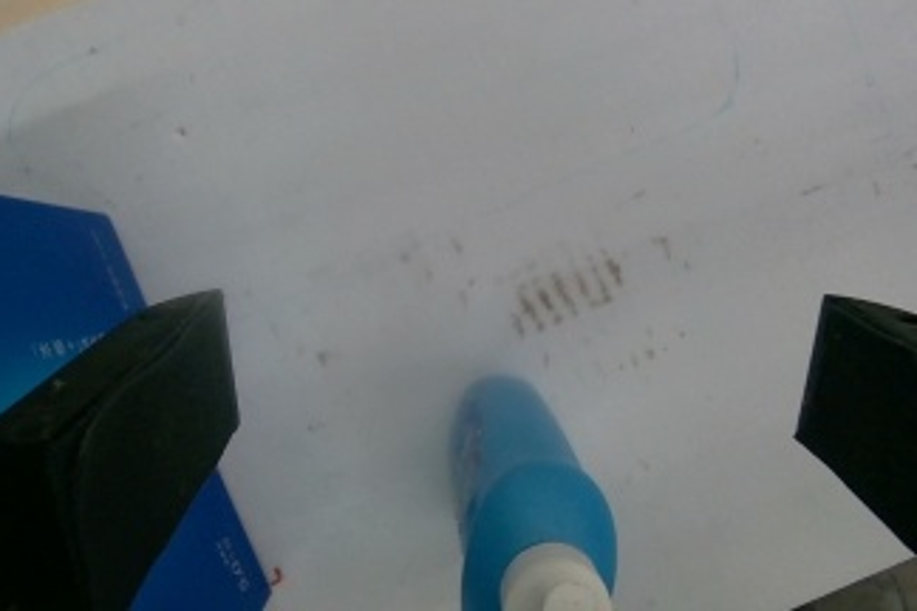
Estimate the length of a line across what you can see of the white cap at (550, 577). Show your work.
True size: about 2.8 cm
Endpoints: (505, 577), (598, 577)
Apparent size = 598 - 505 = 93 px
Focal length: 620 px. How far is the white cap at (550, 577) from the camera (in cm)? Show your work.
Depth = focal length * true size / apparent size = 620 * 2.8 / 93 = 18.7 cm
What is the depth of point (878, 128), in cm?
37.1
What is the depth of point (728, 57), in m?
0.366
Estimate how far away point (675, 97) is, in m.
0.366
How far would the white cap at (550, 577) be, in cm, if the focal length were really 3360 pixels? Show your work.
Depth = focal length * true size / apparent size = 3360 * 2.8 / 93 = 101.2 cm
